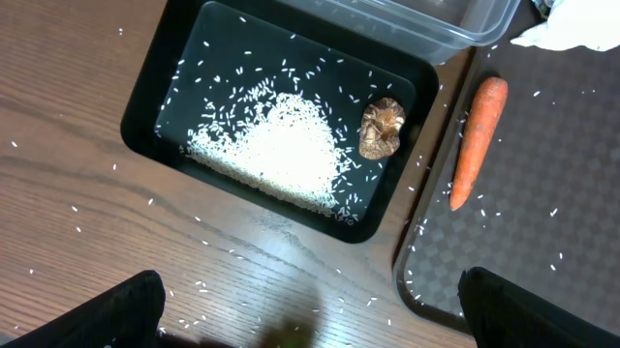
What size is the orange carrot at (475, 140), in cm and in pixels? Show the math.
Real span: about 13.5 cm
Endpoints: (453, 210), (496, 79)
Apparent span = sqrt((496 - 453)^2 + (210 - 79)^2) = 138 px
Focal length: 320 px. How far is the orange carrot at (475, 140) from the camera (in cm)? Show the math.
Distance from the camera = focal length * real span / apparent span = 320 * 13.5 / 138 = 31.3 cm
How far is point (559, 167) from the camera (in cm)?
32.3
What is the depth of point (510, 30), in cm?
32.1
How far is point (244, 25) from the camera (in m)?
0.336
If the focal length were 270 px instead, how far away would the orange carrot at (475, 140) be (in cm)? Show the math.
Distance from the camera = focal length * real span / apparent span = 270 * 13.5 / 138 = 26.4 cm
